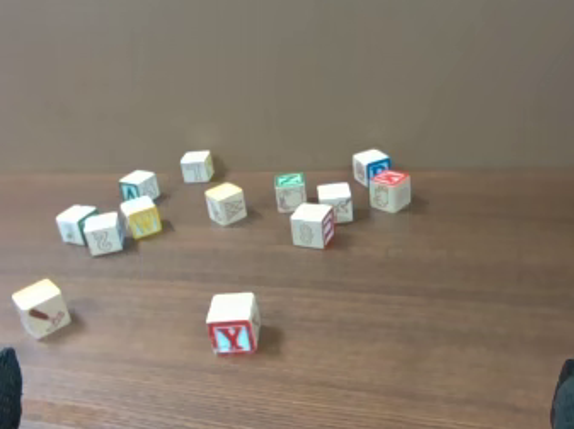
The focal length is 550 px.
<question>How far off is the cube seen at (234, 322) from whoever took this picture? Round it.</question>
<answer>38 cm.</answer>
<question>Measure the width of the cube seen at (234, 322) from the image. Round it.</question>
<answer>4 cm.</answer>
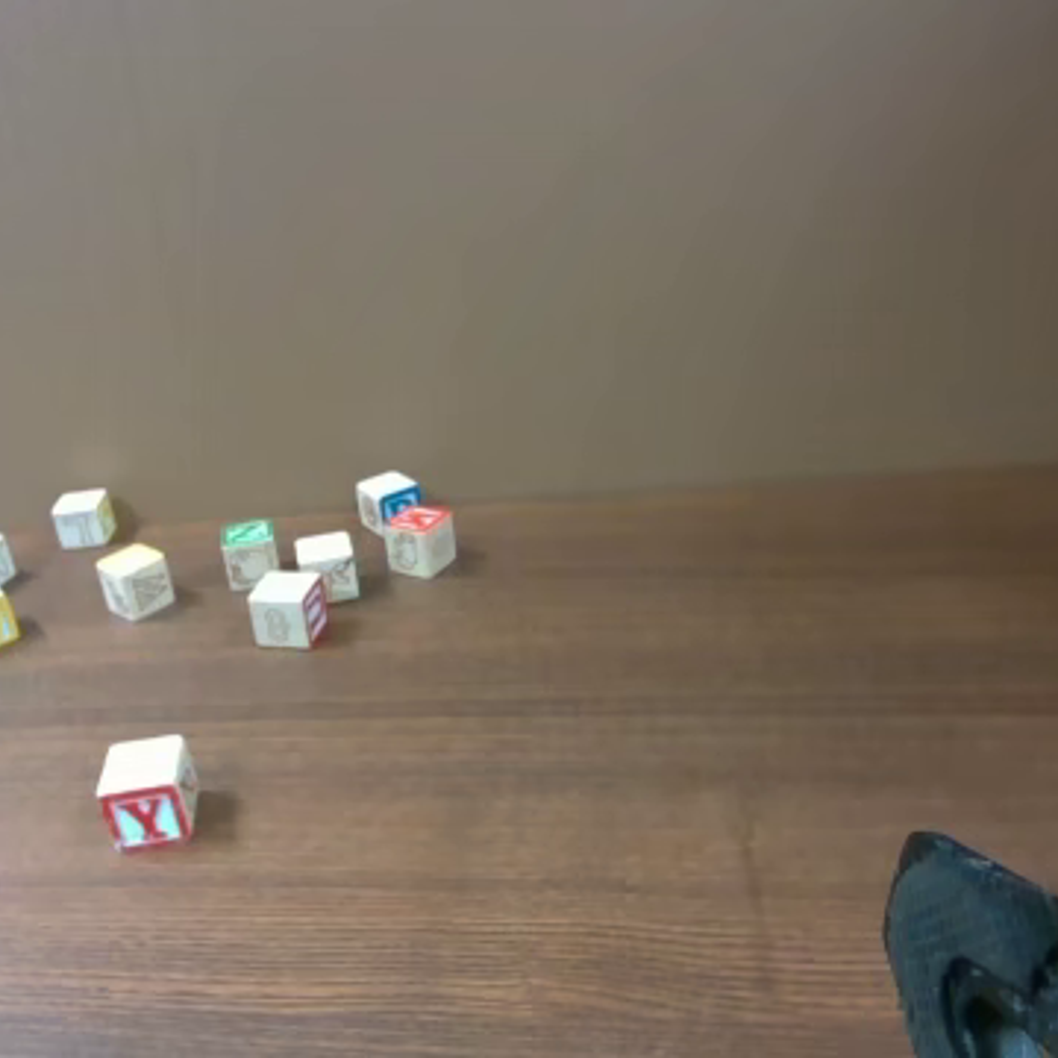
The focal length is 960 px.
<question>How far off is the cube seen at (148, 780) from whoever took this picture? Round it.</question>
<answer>37 cm.</answer>
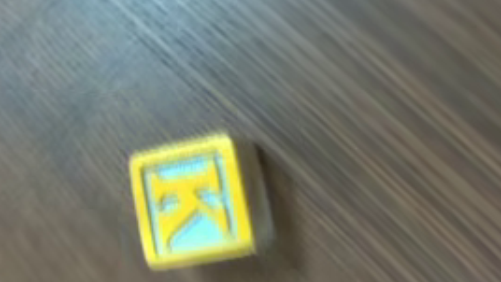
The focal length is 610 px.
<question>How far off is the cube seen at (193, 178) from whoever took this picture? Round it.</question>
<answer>16 cm.</answer>
